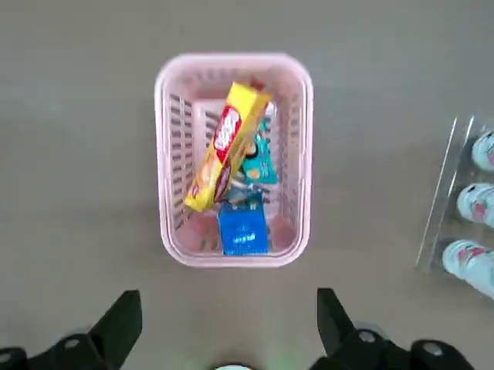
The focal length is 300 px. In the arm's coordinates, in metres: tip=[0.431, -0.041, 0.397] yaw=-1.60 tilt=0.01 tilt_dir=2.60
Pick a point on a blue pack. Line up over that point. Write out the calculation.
Blue pack: at (242, 220)
Where the gripper would land: (245, 189)
Gap right in the image: about 0.000 m
Gap up in the image: about -0.015 m
Image right, in the arm's axes = (cos(yaw), sin(yaw)) = (cos(-1.60), sin(-1.60)) = (-0.029, -1.000)
Image up, in the arm's axes = (-sin(yaw), cos(yaw)) = (1.000, -0.029)
Move = gap right * image right + gap up * image up = 0.000 * (-0.029, -1.000) + (-0.015) * (1.000, -0.029) = (-0.015, 0.000) m
New position = tip + move = (0.431, -0.041) + (-0.015, 0.000) = (0.416, -0.041) m
Distance to move = sqrt((-0.015)^2 + 0.000^2) = 0.015 m
Already lined up (within 0.02 m)? 0.015 < 0.02, so yes
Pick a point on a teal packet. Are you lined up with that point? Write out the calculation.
Teal packet: at (258, 169)
Where the gripper would land: (245, 189)
Gap right in the image: about 0.023 m
Gap up in the image: about 0.037 m
Image right, in the arm's axes = (cos(yaw), sin(yaw)) = (cos(-1.60), sin(-1.60)) = (-0.029, -1.000)
Image up, in the arm's axes = (-sin(yaw), cos(yaw)) = (1.000, -0.029)
Move = gap right * image right + gap up * image up = 0.023 * (-0.029, -1.000) + 0.037 * (1.000, -0.029) = (0.036, -0.024) m
New position = tip + move = (0.431, -0.041) + (0.036, -0.024) = (0.467, -0.065) m
Distance to move = sqrt(0.036^2 + (-0.024)^2) = 0.043 m
Lined up (within 0.02 m)? 0.043 >= 0.02, so no
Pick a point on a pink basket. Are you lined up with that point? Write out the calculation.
Pink basket: at (194, 81)
Where the gripper would land: (245, 189)
Gap right in the image: about -0.070 m
Gap up in the image: about 0.171 m
Image right, in the arm's axes = (cos(yaw), sin(yaw)) = (cos(-1.60), sin(-1.60)) = (-0.029, -1.000)
Image up, in the arm's axes = (-sin(yaw), cos(yaw)) = (1.000, -0.029)
Move = gap right * image right + gap up * image up = -0.070 * (-0.029, -1.000) + 0.171 * (1.000, -0.029) = (0.173, 0.065) m
New position = tip + move = (0.431, -0.041) + (0.173, 0.065) = (0.604, 0.024) m
Distance to move = sqrt(0.173^2 + 0.065^2) = 0.185 m
Lined up (within 0.02 m)? 0.185 >= 0.02, so no
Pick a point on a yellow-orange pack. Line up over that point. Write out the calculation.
Yellow-orange pack: at (245, 104)
Where the gripper would land: (245, 189)
Gap right in the image: about 0.004 m
Gap up in the image: about 0.131 m
Image right, in the arm's axes = (cos(yaw), sin(yaw)) = (cos(-1.60), sin(-1.60)) = (-0.029, -1.000)
Image up, in the arm's axes = (-sin(yaw), cos(yaw)) = (1.000, -0.029)
Move = gap right * image right + gap up * image up = 0.004 * (-0.029, -1.000) + 0.131 * (1.000, -0.029) = (0.131, -0.008) m
New position = tip + move = (0.431, -0.041) + (0.131, -0.008) = (0.562, -0.049) m
Distance to move = sqrt(0.131^2 + (-0.008)^2) = 0.131 m
Already lined up (within 0.02 m)? 0.131 >= 0.02, so no
